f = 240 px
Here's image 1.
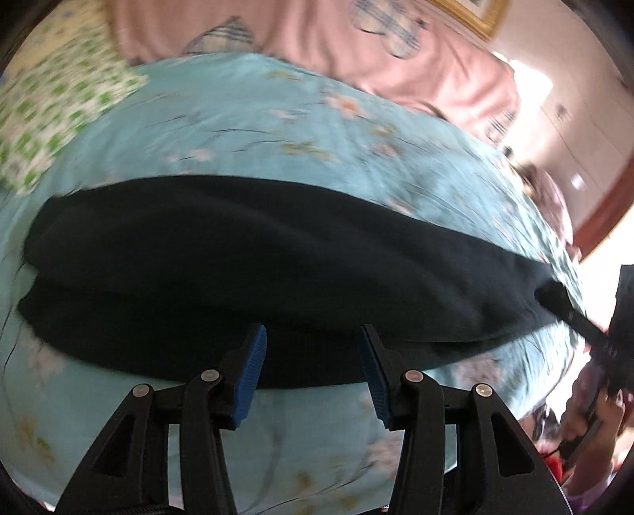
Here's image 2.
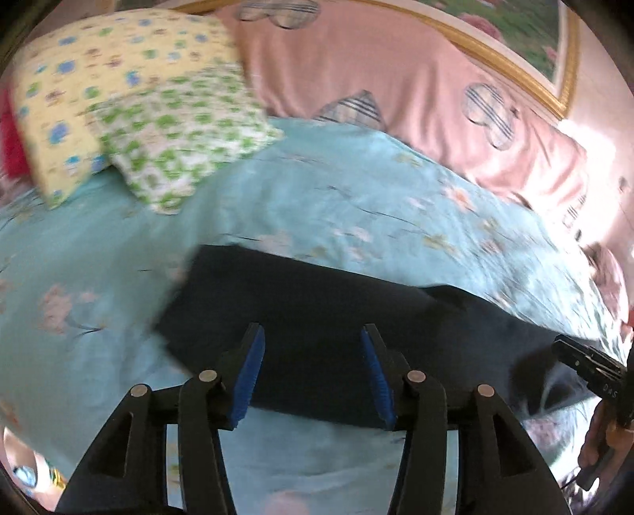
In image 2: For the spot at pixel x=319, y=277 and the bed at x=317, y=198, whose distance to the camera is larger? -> the bed at x=317, y=198
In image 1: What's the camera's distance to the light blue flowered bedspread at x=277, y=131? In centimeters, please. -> 31.4 centimetres
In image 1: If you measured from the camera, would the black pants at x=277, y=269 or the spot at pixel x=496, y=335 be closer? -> the black pants at x=277, y=269
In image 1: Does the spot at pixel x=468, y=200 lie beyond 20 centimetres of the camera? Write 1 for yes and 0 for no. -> 1
